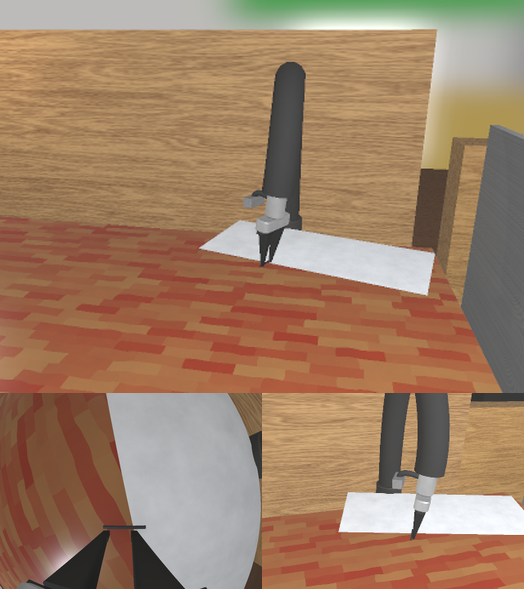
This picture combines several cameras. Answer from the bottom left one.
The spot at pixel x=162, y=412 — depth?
13.0 cm
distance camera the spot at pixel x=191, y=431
12.9 cm
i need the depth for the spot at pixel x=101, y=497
13.4 cm
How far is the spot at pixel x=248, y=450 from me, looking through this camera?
12.5 cm
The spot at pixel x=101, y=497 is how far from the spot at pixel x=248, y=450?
24.3 cm
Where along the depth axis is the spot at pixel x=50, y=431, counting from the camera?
13.5 cm
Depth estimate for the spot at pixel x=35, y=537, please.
13.9 cm
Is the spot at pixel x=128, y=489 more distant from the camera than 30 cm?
no
